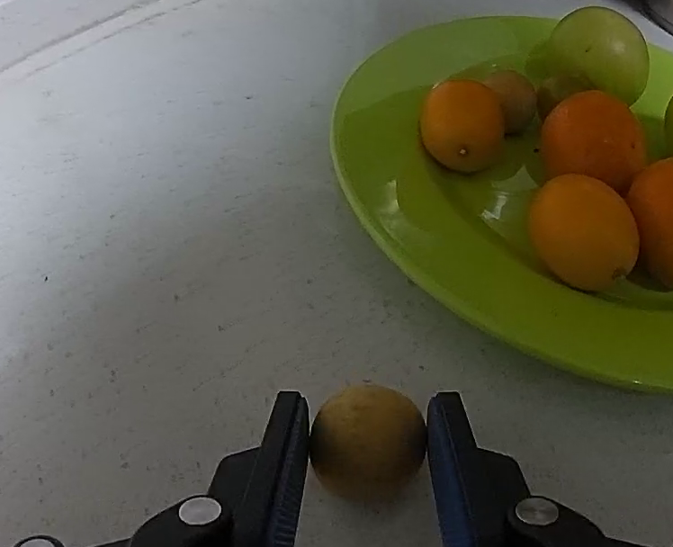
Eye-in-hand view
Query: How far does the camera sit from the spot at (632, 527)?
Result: about 4.6 in
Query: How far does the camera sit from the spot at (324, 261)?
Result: about 7.1 in
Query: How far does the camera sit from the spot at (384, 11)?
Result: about 12.4 in
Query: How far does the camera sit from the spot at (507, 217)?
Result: about 7.2 in
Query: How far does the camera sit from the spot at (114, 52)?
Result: about 11.6 in
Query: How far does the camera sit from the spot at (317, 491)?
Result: about 5.2 in
